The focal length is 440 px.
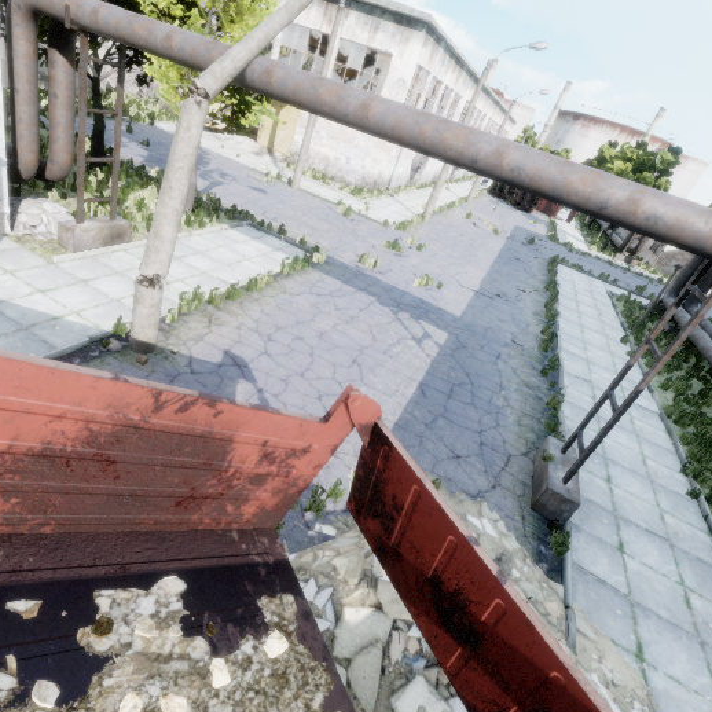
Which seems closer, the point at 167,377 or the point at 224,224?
the point at 167,377

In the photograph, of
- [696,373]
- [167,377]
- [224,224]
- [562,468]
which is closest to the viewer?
[167,377]

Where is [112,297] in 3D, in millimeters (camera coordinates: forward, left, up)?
(9379, 5451, 1314)

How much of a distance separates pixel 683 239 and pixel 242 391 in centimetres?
719

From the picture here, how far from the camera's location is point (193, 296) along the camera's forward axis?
396 inches

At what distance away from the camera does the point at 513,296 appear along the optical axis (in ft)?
64.2

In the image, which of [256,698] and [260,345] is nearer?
[256,698]

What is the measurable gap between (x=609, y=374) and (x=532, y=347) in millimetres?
2698

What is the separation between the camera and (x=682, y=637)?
7084 millimetres

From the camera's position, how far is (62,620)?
103 inches

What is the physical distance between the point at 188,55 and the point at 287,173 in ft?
67.3

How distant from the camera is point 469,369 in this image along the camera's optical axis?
12268mm

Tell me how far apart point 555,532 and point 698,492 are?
4812mm

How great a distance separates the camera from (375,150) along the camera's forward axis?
91.7ft

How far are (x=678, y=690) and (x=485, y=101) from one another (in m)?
56.0

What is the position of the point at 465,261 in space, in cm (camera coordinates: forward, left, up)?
(2223, -538, 475)

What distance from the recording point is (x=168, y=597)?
3140 millimetres

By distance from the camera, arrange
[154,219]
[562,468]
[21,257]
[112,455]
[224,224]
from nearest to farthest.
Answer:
[112,455]
[154,219]
[562,468]
[21,257]
[224,224]

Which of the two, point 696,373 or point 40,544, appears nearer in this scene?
point 40,544

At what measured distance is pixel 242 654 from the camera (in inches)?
125

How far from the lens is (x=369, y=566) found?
534cm

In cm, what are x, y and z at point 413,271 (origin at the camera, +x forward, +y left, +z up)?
(1811, -228, 350)

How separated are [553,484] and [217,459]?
263 inches
